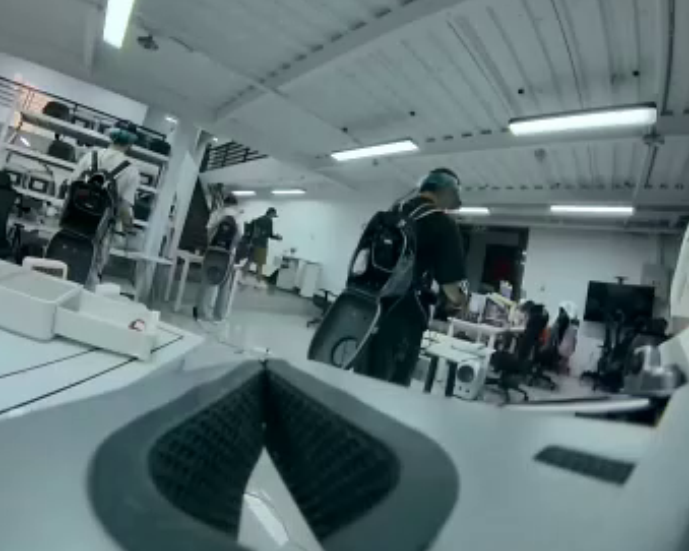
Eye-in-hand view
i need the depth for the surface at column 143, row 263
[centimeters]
316.7 cm
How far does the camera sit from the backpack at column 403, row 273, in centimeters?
146.9 cm
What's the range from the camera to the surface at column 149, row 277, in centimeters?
327.0 cm
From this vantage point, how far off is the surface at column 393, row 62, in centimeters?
231.4 cm
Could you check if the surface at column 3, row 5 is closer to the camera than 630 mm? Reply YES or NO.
NO
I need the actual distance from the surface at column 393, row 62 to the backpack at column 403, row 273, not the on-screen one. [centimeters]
200.2 cm
